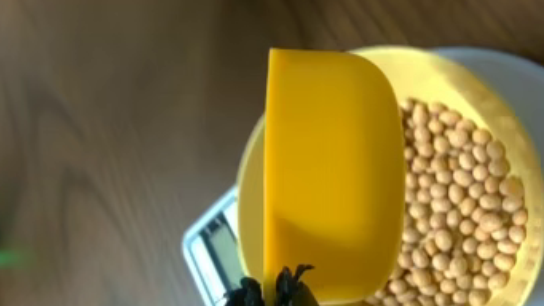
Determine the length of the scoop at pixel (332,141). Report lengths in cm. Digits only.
5.8

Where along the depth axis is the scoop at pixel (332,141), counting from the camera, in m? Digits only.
0.114

